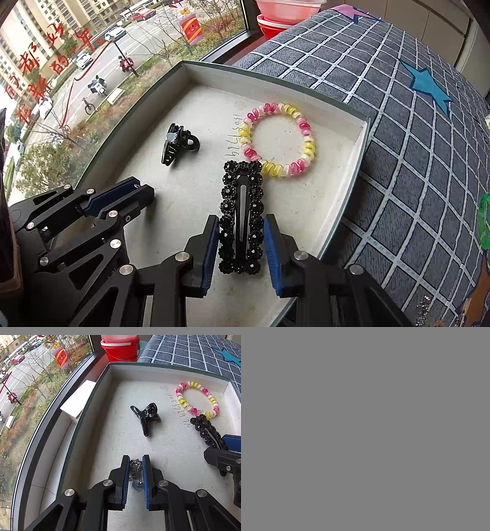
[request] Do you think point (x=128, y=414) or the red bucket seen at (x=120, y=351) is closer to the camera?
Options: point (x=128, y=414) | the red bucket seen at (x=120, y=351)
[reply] point (x=128, y=414)
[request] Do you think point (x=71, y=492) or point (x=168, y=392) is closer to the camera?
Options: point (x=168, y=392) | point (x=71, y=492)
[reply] point (x=71, y=492)
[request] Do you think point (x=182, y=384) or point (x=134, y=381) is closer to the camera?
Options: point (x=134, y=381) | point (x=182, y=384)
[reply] point (x=182, y=384)
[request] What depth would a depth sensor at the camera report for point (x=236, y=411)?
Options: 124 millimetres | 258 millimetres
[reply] 124 millimetres
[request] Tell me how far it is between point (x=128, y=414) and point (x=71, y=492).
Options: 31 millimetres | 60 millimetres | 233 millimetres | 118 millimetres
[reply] 118 millimetres
